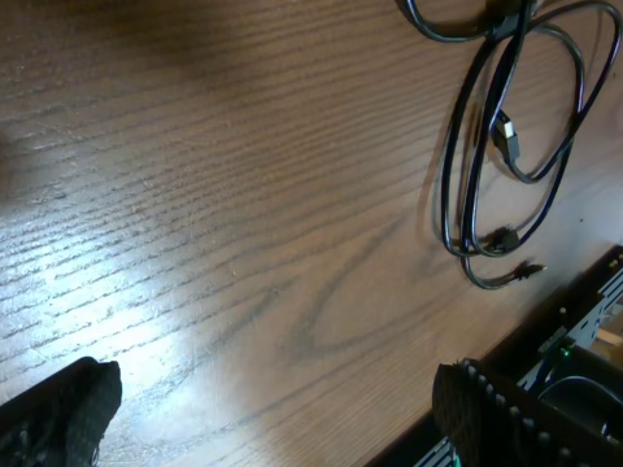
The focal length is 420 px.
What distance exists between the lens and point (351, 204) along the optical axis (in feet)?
0.678

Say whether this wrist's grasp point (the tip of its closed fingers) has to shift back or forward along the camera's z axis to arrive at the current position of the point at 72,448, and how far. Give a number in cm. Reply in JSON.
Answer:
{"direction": "back", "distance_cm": 1.7}

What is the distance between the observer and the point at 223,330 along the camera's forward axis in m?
0.183

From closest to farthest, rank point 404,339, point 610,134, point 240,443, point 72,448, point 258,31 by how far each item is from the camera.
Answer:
point 72,448
point 258,31
point 240,443
point 404,339
point 610,134

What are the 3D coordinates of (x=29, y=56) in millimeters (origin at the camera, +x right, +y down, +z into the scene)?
(-76, -47, 107)

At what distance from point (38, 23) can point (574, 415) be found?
0.469 meters

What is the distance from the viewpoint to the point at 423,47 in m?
0.201

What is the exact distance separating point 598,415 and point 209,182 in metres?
0.396

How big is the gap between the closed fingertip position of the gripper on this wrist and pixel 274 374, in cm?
12.7

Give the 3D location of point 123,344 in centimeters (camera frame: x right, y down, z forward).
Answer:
(-7.1, 4.2, 15.4)

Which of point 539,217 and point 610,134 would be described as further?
point 610,134

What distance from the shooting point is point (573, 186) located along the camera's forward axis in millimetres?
373

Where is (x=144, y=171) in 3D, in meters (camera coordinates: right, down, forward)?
(-0.056, -0.021, 0.137)

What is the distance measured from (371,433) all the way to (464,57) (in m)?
0.251

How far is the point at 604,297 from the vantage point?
47.2 centimetres

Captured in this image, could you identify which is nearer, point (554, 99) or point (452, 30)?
point (452, 30)

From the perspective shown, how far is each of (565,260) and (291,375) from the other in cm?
33.1

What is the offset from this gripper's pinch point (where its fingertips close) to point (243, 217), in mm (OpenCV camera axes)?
(-20, -40, 74)

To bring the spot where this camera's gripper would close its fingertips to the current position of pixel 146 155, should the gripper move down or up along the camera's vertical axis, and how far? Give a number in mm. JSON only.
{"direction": "up", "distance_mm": 60}

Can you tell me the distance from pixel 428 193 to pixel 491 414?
6.92 inches

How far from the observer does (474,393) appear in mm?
87

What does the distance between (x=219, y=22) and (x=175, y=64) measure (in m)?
0.021

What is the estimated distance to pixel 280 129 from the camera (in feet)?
0.545

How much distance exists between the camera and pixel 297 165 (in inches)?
6.99

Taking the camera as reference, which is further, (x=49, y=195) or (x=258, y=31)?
(x=258, y=31)

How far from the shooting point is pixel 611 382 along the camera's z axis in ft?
1.234

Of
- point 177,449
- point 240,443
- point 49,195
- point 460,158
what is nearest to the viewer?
point 49,195
